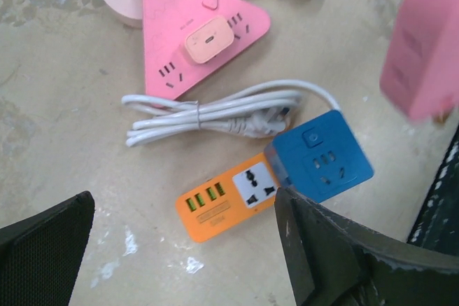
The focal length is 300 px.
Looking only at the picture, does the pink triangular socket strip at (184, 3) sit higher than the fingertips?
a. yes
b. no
a. yes
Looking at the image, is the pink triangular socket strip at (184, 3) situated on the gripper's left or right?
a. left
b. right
a. left
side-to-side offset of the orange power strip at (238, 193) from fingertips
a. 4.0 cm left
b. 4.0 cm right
b. 4.0 cm right
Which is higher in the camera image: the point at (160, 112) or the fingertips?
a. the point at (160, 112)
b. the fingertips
a. the point at (160, 112)
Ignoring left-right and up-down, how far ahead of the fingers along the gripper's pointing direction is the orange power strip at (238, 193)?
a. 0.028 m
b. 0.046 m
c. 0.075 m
c. 0.075 m
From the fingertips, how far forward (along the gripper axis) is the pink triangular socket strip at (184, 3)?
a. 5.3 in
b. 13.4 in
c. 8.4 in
c. 8.4 in
